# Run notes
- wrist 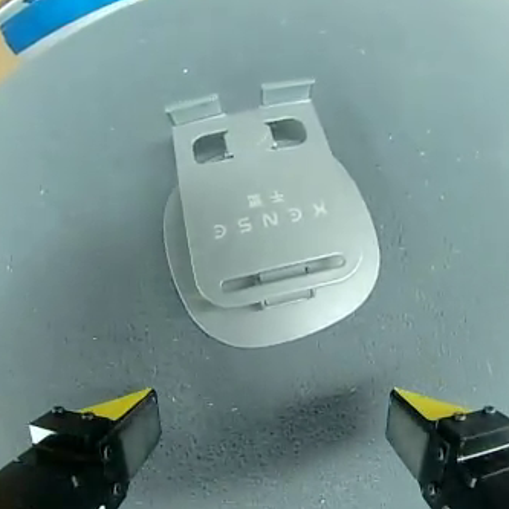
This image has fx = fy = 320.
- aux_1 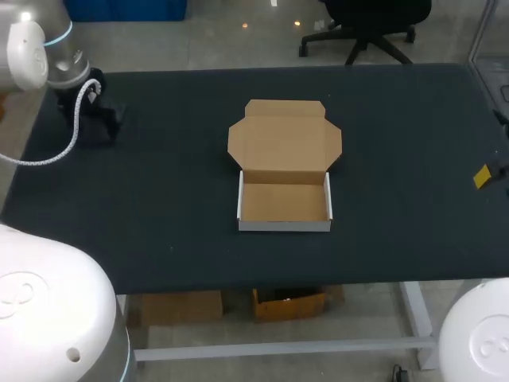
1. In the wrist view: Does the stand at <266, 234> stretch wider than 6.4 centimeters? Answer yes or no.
Yes.
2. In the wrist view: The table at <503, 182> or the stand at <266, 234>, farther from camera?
table
